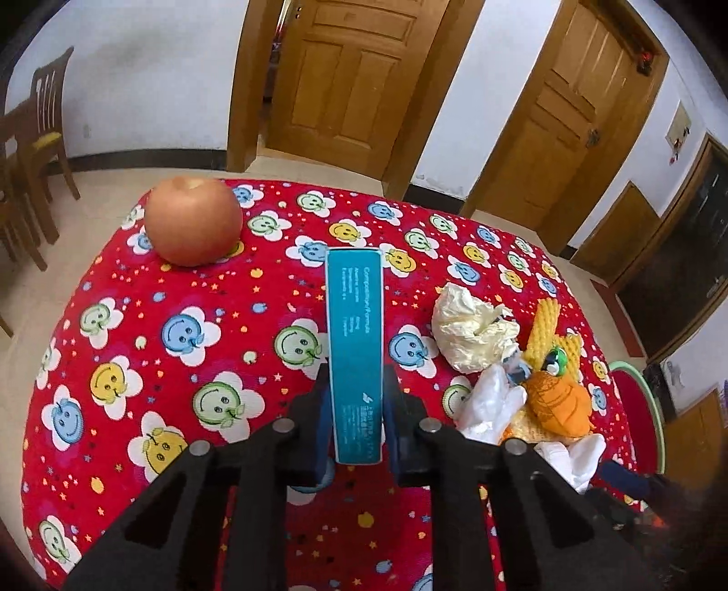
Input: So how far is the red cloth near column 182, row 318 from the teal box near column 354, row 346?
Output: about 0.123 metres
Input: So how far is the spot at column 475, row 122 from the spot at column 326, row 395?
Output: about 1.458 metres
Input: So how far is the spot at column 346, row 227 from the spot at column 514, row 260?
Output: about 0.215 metres
